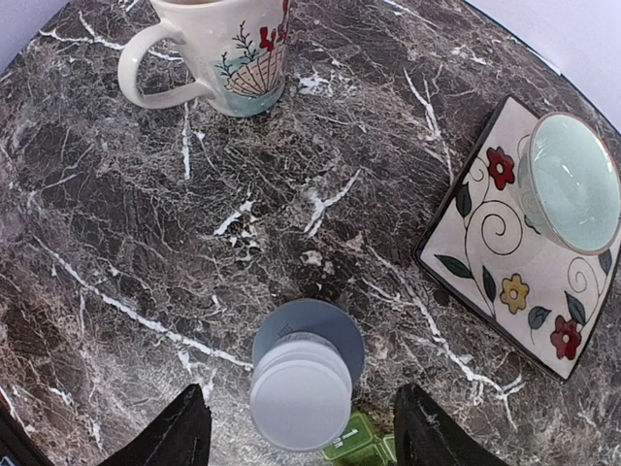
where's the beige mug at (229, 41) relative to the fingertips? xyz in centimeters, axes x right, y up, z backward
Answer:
(-4.3, 16.7, -7.9)
